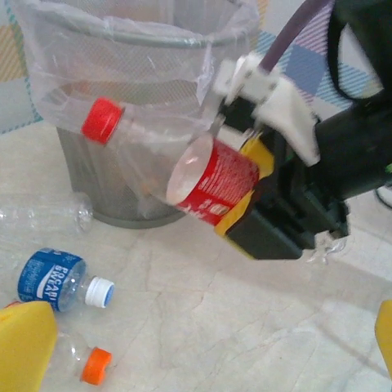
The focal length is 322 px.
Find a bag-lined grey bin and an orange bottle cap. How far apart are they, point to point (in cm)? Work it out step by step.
Bag-lined grey bin: at (135, 106), depth ≈ 31.1 cm
Orange bottle cap: at (96, 365), depth ≈ 30.0 cm
Gap in the image plane ≈ 25.0 cm
Depth gap = 31.1 - 30.0 = 1.1 cm
Total distance = √(gap in the image plane² + depth gap²) = √(25.0² + 1.1²) = 25.0 cm
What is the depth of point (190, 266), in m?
0.441
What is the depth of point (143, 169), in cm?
39.2
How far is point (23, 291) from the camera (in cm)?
33.2
